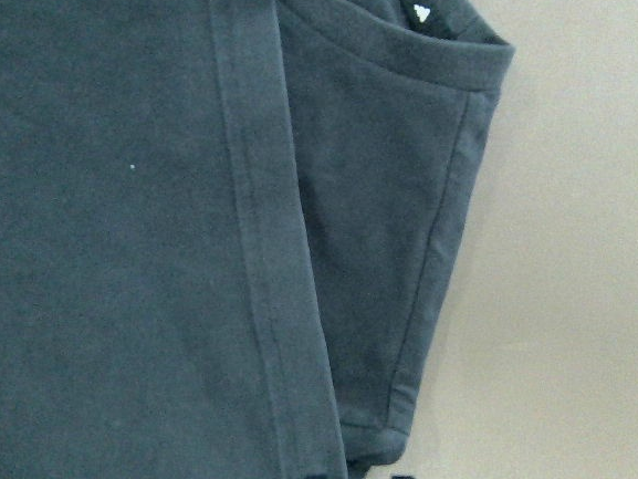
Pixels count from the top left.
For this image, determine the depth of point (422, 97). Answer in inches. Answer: 7.4 in
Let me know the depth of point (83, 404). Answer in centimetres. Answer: 16.2 cm
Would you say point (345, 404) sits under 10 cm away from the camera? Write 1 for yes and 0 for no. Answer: 0
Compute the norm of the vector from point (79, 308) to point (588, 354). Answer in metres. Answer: 0.197 m
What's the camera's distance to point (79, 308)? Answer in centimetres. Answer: 16.2 cm
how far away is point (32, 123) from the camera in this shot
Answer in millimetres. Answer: 160 mm
